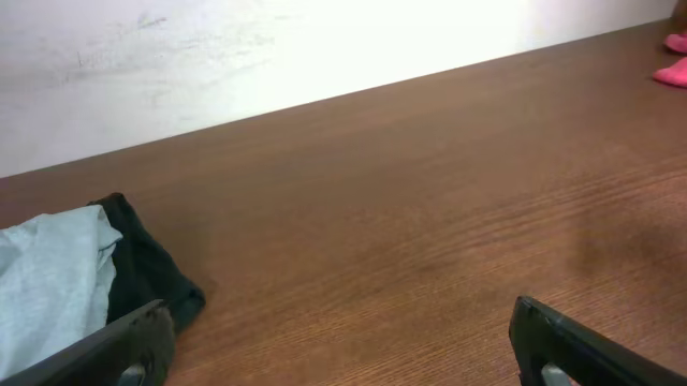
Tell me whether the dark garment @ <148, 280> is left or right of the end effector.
left

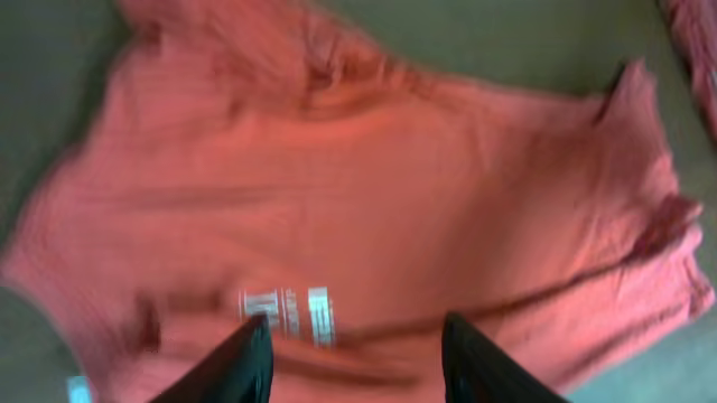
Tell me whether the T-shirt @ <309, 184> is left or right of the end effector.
left

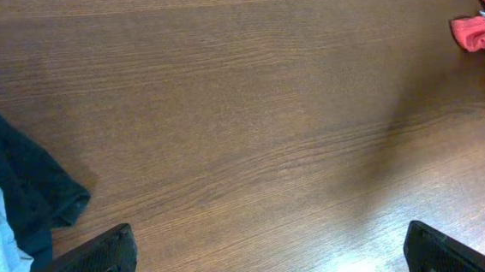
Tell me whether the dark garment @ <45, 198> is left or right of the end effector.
left

